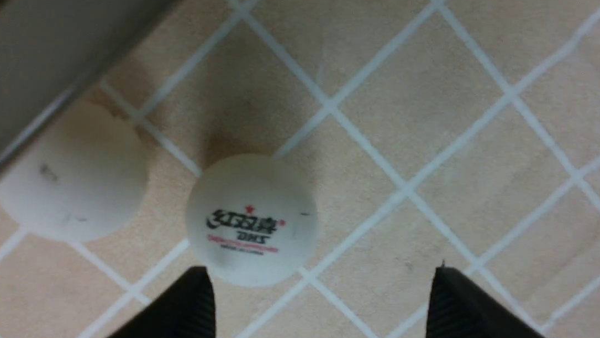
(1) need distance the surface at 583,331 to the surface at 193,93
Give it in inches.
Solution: 6.6
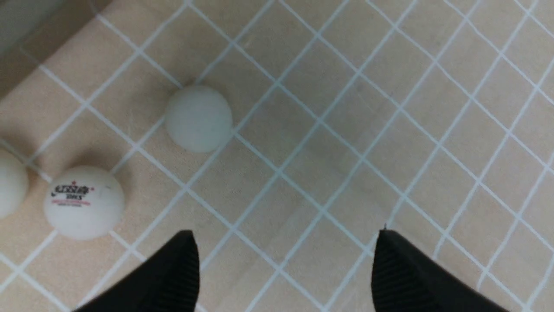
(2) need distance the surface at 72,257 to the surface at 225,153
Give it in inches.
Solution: 4.3
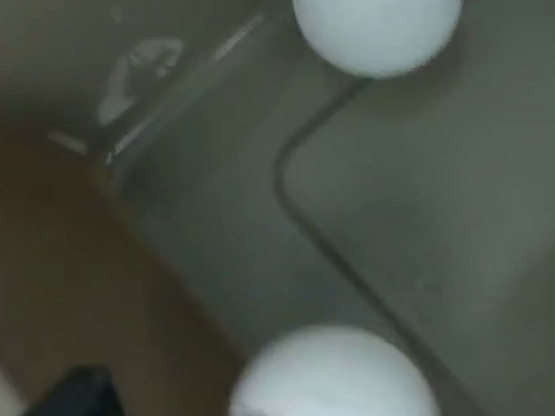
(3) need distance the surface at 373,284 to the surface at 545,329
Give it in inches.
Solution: 1.7
